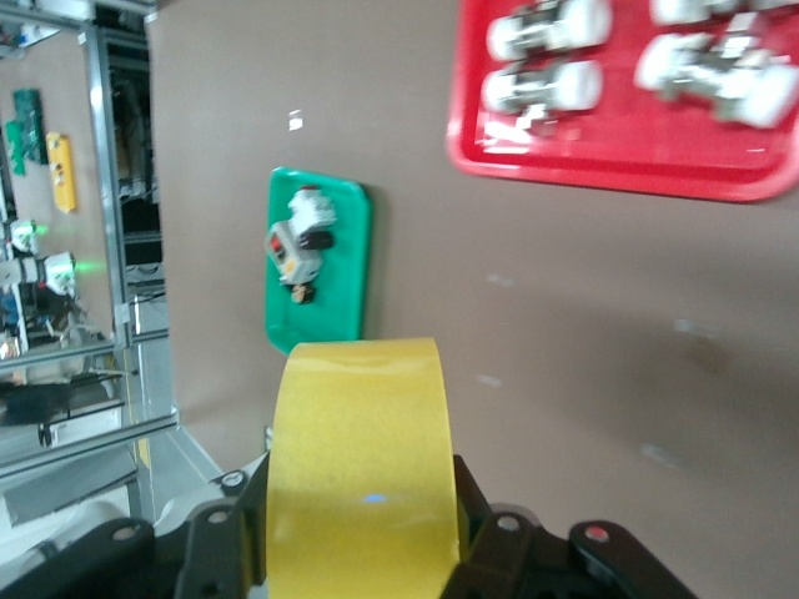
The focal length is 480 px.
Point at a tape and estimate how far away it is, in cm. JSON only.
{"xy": [362, 508], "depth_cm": 12.2}
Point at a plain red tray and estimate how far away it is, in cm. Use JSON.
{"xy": [644, 144], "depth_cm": 42.9}
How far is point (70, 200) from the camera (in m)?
2.136
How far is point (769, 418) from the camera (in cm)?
39.6
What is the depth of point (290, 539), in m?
0.122
